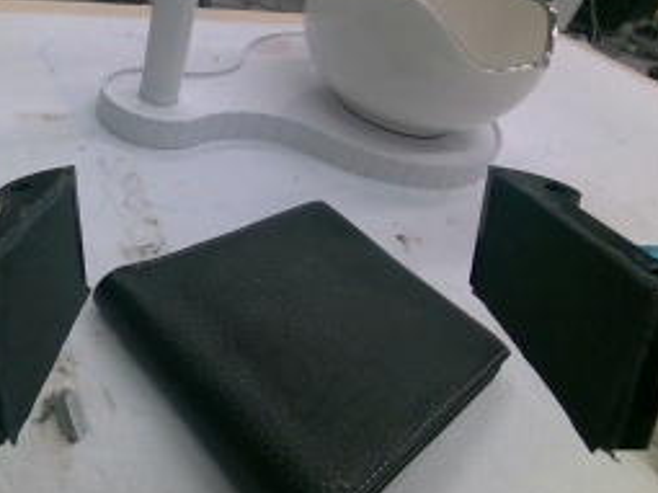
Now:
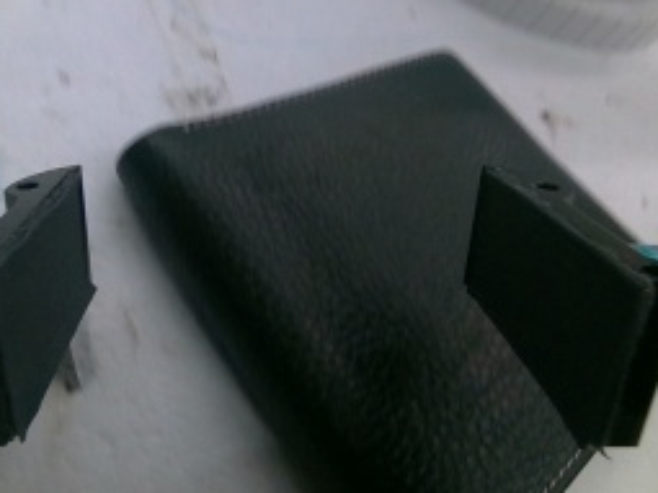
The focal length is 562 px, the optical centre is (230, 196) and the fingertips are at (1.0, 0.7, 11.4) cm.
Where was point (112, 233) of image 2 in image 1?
[92, 341]
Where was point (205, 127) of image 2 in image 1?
[150, 264]
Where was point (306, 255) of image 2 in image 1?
[223, 336]
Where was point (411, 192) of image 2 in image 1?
[295, 295]
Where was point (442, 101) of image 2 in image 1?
[318, 234]
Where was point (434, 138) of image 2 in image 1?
[311, 259]
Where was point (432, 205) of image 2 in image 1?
[311, 302]
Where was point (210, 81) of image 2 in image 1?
[154, 238]
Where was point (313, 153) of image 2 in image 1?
[225, 273]
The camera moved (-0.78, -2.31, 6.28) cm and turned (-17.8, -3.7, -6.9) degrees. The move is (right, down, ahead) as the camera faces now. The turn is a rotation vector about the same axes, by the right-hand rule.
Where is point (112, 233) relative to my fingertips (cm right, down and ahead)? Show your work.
Same point in image 1: (92, 341)
Lens distortion: small
With the camera's turn undone = (92, 341) rotated by (17.8, 3.7, 6.9) degrees = (128, 148)
Parallax in y = 148 − 233 = -85 px
Pixels from centre = 148 − 196 = -48 px
Depth = (focal length × move down − pixels from centre × move ahead) / parallax = (562 × (-2.31) − (-48) × 6.28) / (-85) = (-1298.22 − (-301.44)) / (-85) = -996.78 / (-85) = 11.7 cm
Right of the camera = (x − centre x) × depth / focal length = (112 − 230) × 11.7 / 562 = -2.5 cm
Down from the camera = (y − centre y) × depth / focal length = (233 − 196) × 11.7 / 562 = 0.8 cm
Offset = (right, down, depth) − fingertips = (-2.5, 0.8, 11.7) − (1.0, 0.7, 11.4) = (-3.5, 0.1, 0.3) cm
If I closed now, would that point be between the fingertips? maybe
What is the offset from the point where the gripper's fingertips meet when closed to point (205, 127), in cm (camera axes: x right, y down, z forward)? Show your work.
Same point in image 1: (150, 264)
Lens distortion: small
With the camera's turn undone = (150, 264) rotated by (17.8, 3.7, 6.9) degrees = (189, 80)
Parallax in y = 80 − 127 = -47 px
Pixels from centre = 80 − 196 = -116 px
Depth = (focal length × move down − pixels from centre × move ahead) / parallax = (562 × (-2.31) − (-116) × 6.28) / (-47) = (-1298.22 − (-728.48)) / (-47) = -569.74 / (-47) = 12.1 cm
Right of the camera = (x − centre x) × depth / focal length = (205 − 230) × 12.1 / 562 = -0.5 cm
Down from the camera = (y − centre y) × depth / focal length = (127 − 196) × 12.1 / 562 = -1.5 cm
Offset = (right, down, depth) − fingertips = (-0.5, -1.5, 12.1) − (1.0, 0.7, 11.4) = (-1.5, -2.2, 0.7) cm
If I closed now, would that point be between the fingertips? no
